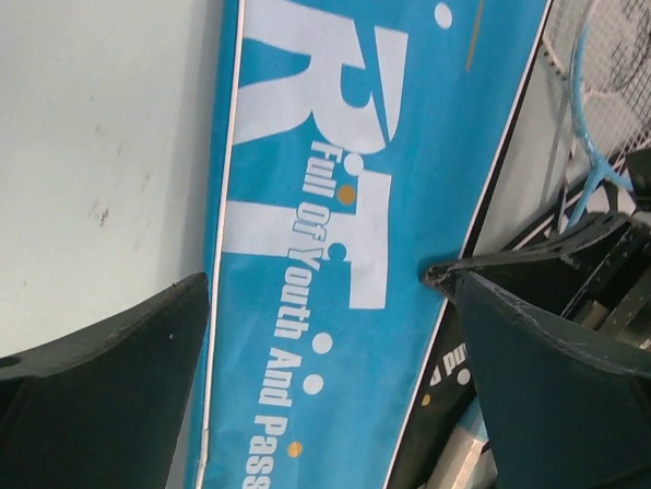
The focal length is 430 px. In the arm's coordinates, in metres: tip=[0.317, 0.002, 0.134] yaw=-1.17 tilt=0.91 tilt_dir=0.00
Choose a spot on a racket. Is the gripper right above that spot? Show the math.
Racket: at (629, 46)
Where the gripper would land: (257, 255)
Error right in the image ≈ 0.362 m
Error up in the image ≈ 0.172 m
Image right, in the arm's axes = (cos(yaw), sin(yaw)) = (cos(-1.17), sin(-1.17)) = (0.390, -0.921)
Image up, in the arm's axes = (-sin(yaw), cos(yaw)) = (0.921, 0.390)
Move = error right * image right + error up * image up = 0.362 * (0.390, -0.921) + 0.172 * (0.921, 0.390) = (0.300, -0.266) m
Goal = tip + move = (0.317, 0.002) + (0.300, -0.266) = (0.617, -0.264) m
Distance to move = sqrt(0.300^2 + (-0.266)^2) = 0.401 m
Lined up (within 0.02 m)? 0.401 >= 0.02, so no
